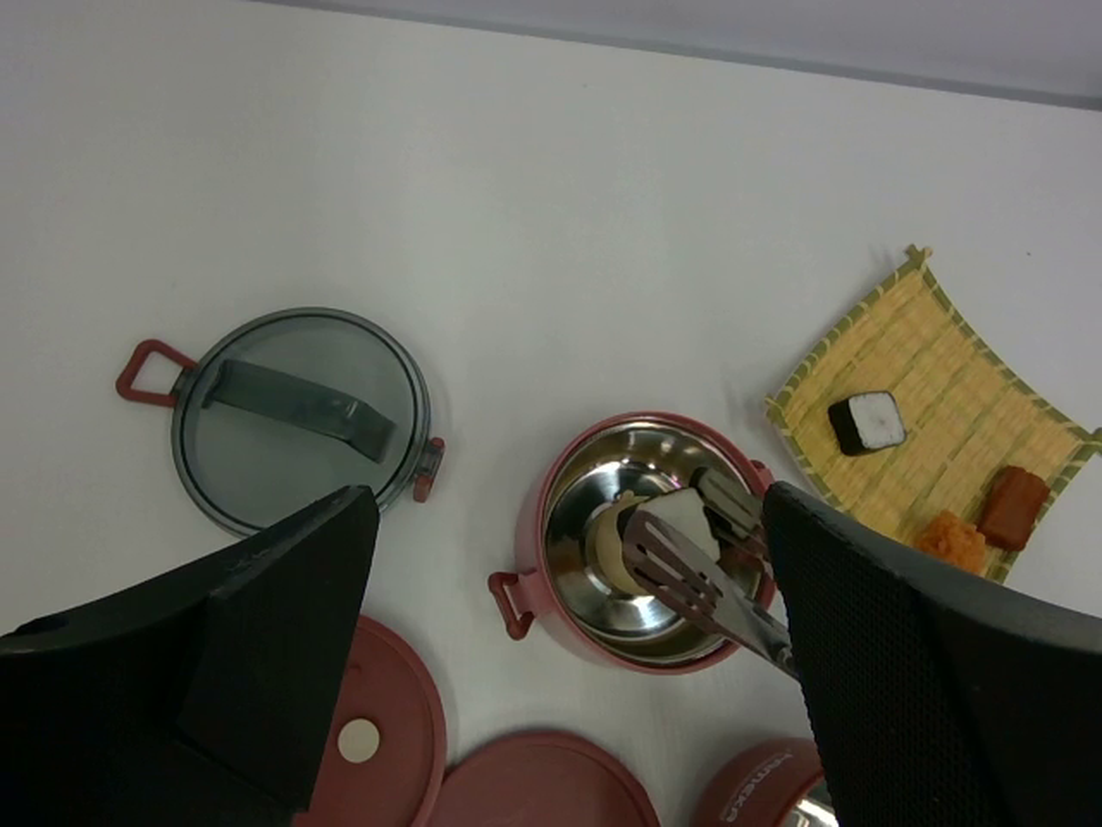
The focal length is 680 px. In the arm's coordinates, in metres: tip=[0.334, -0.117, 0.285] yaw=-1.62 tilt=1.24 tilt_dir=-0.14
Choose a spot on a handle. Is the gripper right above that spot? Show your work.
Handle: at (124, 386)
Spot straight below the gripper: (454, 604)
Error right in the image ≈ -0.198 m
Error up in the image ≈ 0.115 m
Image right, in the arm's axes = (cos(yaw), sin(yaw)) = (cos(-1.62), sin(-1.62)) = (-0.049, -0.999)
Image up, in the arm's axes = (-sin(yaw), cos(yaw)) = (0.999, -0.049)
Move = error right · image right + error up · image up = -0.198 · (-0.049, -0.999) + 0.115 · (0.999, -0.049) = (0.125, 0.192) m
New position = tip + move = (0.334, -0.117) + (0.125, 0.192) = (0.459, 0.075) m
Distance to move = √(0.125² + 0.192²) = 0.229 m
Lined up (within 0.02 m)? 0.229 ≥ 0.02, so no
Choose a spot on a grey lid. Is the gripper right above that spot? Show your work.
Grey lid: at (303, 405)
Spot straight below the gripper: (454, 604)
Error right in the image ≈ -0.089 m
Error up in the image ≈ 0.092 m
Image right, in the arm's axes = (cos(yaw), sin(yaw)) = (cos(-1.62), sin(-1.62)) = (-0.049, -0.999)
Image up, in the arm's axes = (-sin(yaw), cos(yaw)) = (0.999, -0.049)
Move = error right · image right + error up · image up = -0.089 · (-0.049, -0.999) + 0.092 · (0.999, -0.049) = (0.096, 0.084) m
New position = tip + move = (0.334, -0.117) + (0.096, 0.084) = (0.430, -0.033) m
Distance to move = √(0.096² + 0.084²) = 0.128 m
Lined up (within 0.02 m)? 0.128 ≥ 0.02, so no
